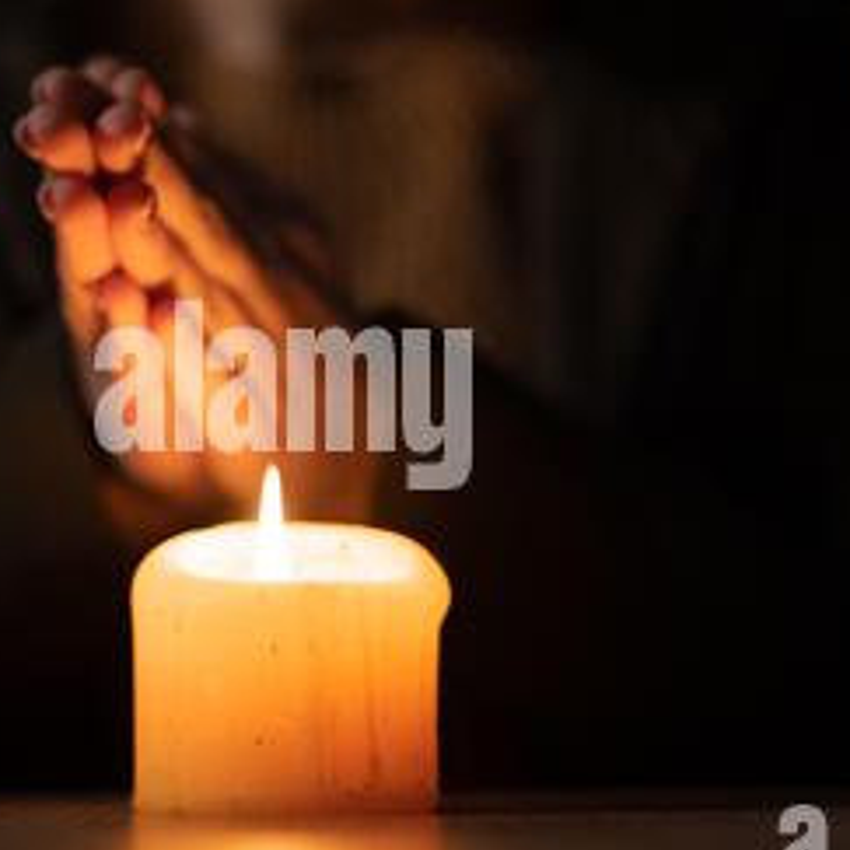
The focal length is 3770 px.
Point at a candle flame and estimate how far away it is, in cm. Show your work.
Position in the image: (271, 529)
Opposite edges: (271, 466), (274, 578)
Span in pixels = sqrt((274 - 271)^2 + (578 - 466)^2) = 112 px
Actual span: about 2.6 cm
Depth = focal length * actual span / span in pixels = 3770 * 2.6 / 112 = 87.5 cm
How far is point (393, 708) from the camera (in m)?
0.877
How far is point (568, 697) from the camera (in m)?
1.247
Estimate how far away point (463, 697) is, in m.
1.234
